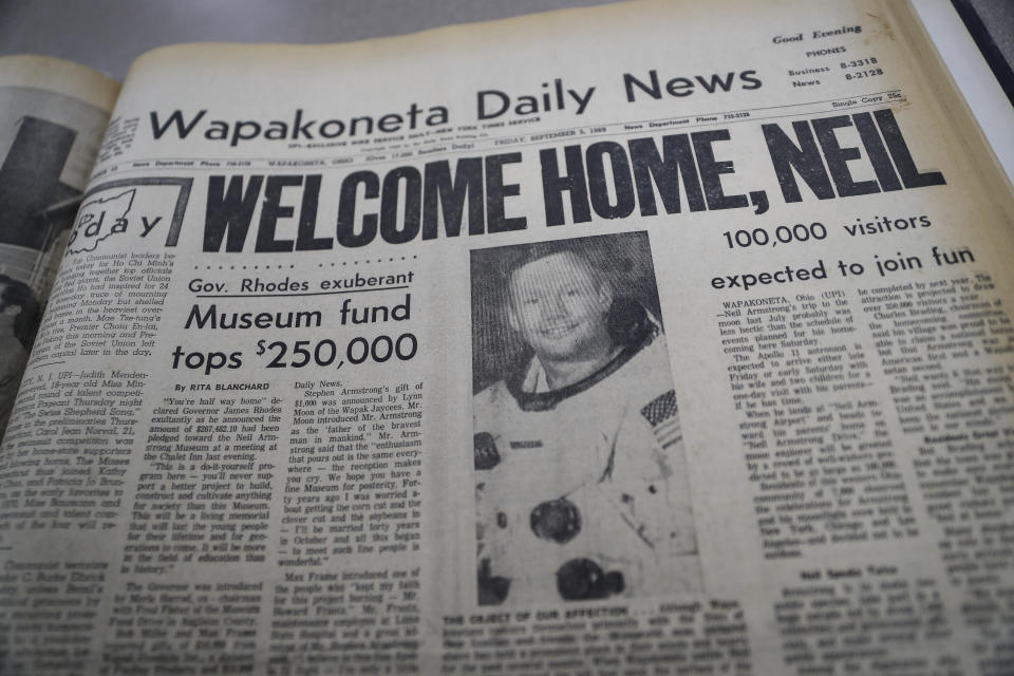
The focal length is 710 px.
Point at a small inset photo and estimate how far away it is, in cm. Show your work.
Location: (576, 426)
Endpoints: (560, 242), (592, 597)
Apparent size = sqrt((592 - 560)^2 + (597 - 242)^2) = 356 px
Real size ≈ 12.3 cm
Distance = focal length * real size / apparent size = 710 * 12.3 / 356 = 24.5 cm
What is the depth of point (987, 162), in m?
0.259
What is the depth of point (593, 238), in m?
0.275
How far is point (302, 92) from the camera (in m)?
0.322
